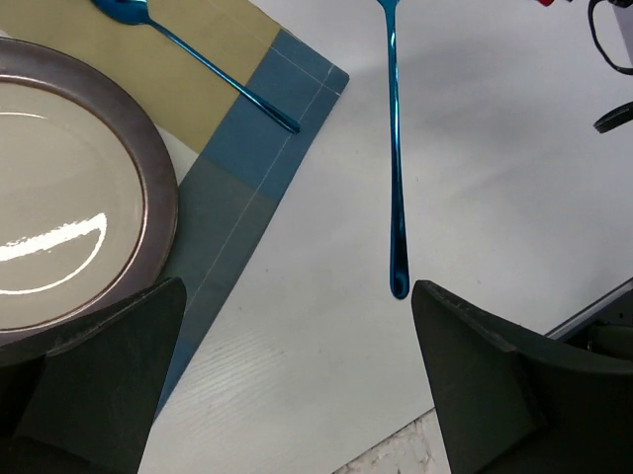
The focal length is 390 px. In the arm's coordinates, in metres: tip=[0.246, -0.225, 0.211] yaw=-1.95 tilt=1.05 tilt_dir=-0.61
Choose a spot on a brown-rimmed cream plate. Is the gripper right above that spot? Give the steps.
Brown-rimmed cream plate: at (59, 197)
Going straight down, the gripper lands at: (223, 289)
Offset right in the picture ≈ -0.124 m
Offset up in the picture ≈ 0.067 m
Picture right, in the arm's axes = (cos(yaw), sin(yaw)) = (cos(-1.95), sin(-1.95)) = (-0.370, -0.929)
Picture up, in the arm's axes = (-sin(yaw), cos(yaw)) = (0.929, -0.370)
Move = offset right × picture right + offset up × picture up = -0.124 × (-0.370, -0.929) + 0.067 × (0.929, -0.370) = (0.108, 0.090) m
New position = tip + move = (0.246, -0.225) + (0.108, 0.090) = (0.354, -0.135) m
Distance to move = √(0.108² + 0.090²) = 0.141 m
Lined up (within 0.02 m)? 0.141 ≥ 0.02, so no
